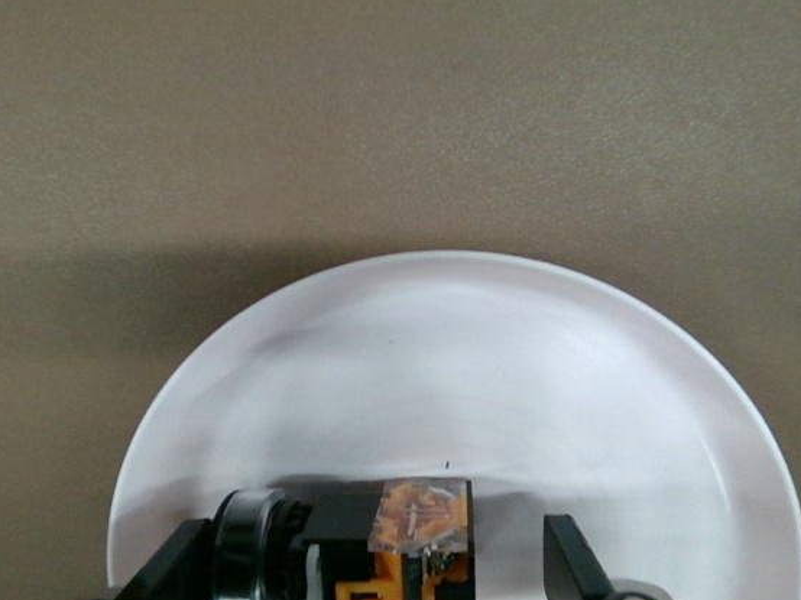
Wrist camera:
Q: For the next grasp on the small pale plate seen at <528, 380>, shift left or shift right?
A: right
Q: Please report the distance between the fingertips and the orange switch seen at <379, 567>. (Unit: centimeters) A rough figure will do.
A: 3
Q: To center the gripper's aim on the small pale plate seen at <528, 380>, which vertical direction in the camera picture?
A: up
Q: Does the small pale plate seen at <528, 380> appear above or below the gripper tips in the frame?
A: above
